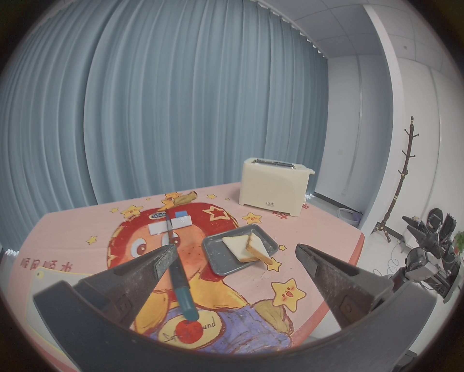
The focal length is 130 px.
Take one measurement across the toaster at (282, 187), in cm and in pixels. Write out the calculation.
Real span ≈ 21.6 cm
Opposite edges: (242, 178), (305, 192)
Apparent span = √((305 − 242)² + (192 − 178)²) = 65 px
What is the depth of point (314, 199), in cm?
230.1
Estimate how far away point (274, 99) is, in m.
1.19
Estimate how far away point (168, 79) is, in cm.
68.0
